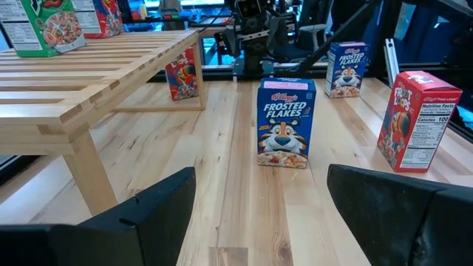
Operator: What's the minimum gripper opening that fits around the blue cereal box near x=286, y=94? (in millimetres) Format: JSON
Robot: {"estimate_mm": 74}
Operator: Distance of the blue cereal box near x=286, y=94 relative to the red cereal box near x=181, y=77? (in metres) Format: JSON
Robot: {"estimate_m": 0.367}
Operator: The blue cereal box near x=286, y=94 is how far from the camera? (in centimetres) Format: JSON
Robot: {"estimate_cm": 31.4}
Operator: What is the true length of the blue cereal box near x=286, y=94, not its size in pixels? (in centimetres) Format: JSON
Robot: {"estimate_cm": 13.2}
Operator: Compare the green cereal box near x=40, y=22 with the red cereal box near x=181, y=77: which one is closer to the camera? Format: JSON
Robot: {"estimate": "green cereal box"}
